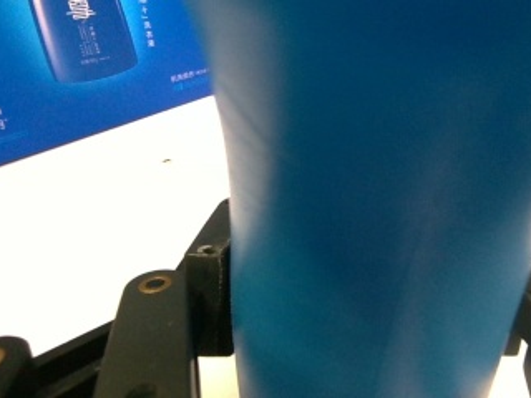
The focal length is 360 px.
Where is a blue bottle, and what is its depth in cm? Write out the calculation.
Pixel: (83, 30)
Edges: (43, 45), (126, 23)
Apparent span = √((126 − 43)² + (45 − 23)²) = 86 px
Physical span ≈ 6.4 cm
Distance = focal length × physical span ÷ apparent span = 360 × 6.4 ÷ 86 = 26.8 cm
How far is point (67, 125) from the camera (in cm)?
28.8
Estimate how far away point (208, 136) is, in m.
0.31
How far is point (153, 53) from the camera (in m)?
0.32
